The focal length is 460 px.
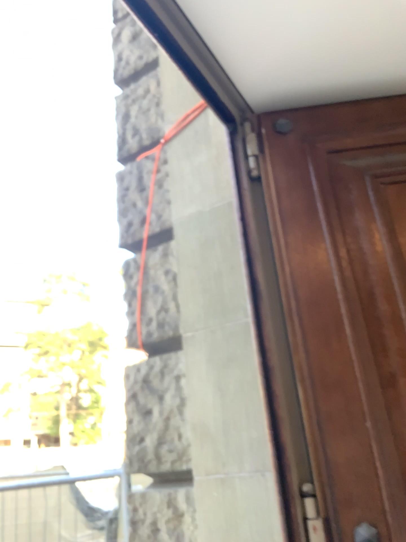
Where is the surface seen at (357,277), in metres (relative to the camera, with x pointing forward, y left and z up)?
(1.40, -0.47, -0.04)

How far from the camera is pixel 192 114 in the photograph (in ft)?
6.89

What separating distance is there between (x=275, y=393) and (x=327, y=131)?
91 centimetres

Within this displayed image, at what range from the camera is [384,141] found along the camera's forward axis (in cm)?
157

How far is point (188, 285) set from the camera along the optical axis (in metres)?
1.85

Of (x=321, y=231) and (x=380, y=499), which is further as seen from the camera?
(x=321, y=231)

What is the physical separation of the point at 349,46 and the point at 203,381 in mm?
1264

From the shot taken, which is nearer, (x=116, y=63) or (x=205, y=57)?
(x=205, y=57)

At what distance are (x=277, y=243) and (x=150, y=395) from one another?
86 cm

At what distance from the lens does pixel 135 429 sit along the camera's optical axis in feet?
6.23

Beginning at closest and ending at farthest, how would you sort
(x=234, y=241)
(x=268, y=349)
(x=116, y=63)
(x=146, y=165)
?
(x=268, y=349), (x=234, y=241), (x=146, y=165), (x=116, y=63)

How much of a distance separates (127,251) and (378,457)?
4.62 ft

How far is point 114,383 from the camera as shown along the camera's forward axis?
2.08 meters

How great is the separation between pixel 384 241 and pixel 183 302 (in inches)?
31.3

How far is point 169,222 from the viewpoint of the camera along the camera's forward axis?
6.82 feet

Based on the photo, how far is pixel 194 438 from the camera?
5.46 ft

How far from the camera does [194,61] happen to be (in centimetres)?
148

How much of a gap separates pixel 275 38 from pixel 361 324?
36.7 inches

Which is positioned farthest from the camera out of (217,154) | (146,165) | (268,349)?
(146,165)

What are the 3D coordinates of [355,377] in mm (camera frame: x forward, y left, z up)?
(1299, -433, -315)

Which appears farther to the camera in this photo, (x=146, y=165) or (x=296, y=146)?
(x=146, y=165)

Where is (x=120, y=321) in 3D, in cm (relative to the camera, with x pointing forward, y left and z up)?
(211, 37, -26)

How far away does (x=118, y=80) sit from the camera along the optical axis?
8.47ft
